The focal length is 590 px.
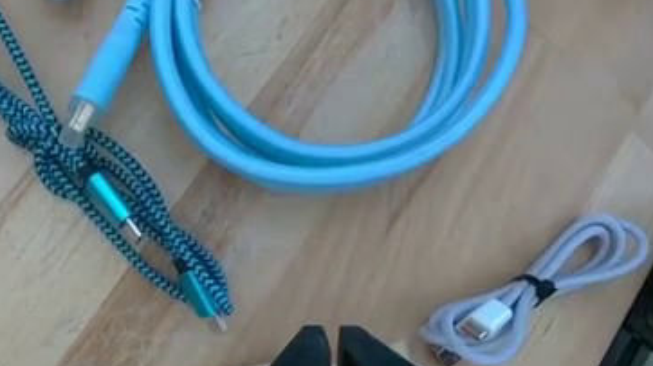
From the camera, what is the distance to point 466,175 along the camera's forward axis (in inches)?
9.70

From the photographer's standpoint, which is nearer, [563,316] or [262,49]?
[262,49]

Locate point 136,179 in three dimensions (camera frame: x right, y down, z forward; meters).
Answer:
(-0.063, -0.001, 0.189)

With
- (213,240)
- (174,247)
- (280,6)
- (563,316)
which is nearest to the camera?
(174,247)

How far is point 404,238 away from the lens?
23.3 cm

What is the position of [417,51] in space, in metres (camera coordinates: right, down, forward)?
(0.036, -0.053, 0.247)

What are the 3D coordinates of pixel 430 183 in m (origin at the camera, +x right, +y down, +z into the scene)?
(0.041, 0.001, 0.241)

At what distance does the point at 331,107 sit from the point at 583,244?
0.122m

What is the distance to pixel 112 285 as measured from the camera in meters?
0.195

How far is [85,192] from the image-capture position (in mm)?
192

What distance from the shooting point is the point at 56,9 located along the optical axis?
0.203 m

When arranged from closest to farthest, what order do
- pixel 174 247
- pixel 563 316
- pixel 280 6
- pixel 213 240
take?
pixel 174 247 → pixel 213 240 → pixel 280 6 → pixel 563 316

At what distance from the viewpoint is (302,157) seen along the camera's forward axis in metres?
0.195

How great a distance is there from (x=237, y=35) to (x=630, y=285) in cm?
20.0

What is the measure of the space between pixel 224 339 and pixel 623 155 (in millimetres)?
194

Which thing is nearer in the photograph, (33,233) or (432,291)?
(33,233)

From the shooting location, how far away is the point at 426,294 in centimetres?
23.3

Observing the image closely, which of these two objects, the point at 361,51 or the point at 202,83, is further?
the point at 361,51

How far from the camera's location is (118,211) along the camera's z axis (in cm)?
17.7

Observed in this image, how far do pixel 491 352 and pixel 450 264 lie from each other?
0.046m

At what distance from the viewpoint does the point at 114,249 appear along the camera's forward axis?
0.197 meters

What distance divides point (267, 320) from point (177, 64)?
95 mm

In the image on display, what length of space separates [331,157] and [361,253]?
0.048 m
